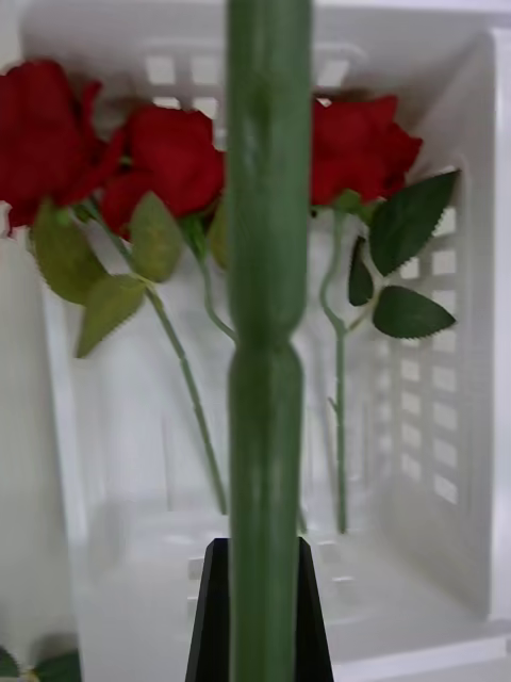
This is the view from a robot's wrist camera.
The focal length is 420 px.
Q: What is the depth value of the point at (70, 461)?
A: Around 277 mm.
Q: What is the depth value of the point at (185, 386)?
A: Around 314 mm.
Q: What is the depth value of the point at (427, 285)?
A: Around 281 mm.
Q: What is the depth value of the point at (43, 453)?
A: Around 311 mm.
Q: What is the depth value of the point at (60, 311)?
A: Around 269 mm.
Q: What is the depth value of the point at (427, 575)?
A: Around 285 mm.
